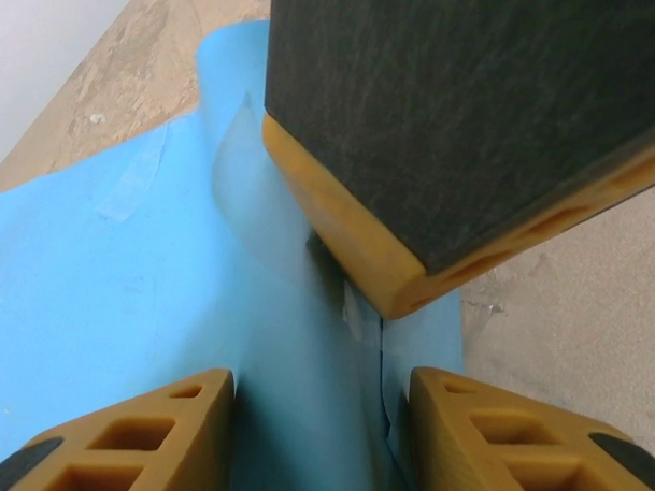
| camera range to the point at <100, 443> | 0.067 metres |
| farther target (the point at <349, 402>, the point at <27, 361>) | the point at <27, 361> |
| camera depth of the point at <71, 138> | 0.372 metres |
| the point at <504, 345> range from camera | 0.138 metres |
| viewer distance to the point at <499, 98> | 0.037 metres |
| lens-to-point at <356, 433> distance | 0.078 metres |
| d(the point at <71, 138>, the point at <100, 443>) | 0.385 metres |
| real distance the point at <499, 98> to the point at <349, 402> | 0.062 metres |
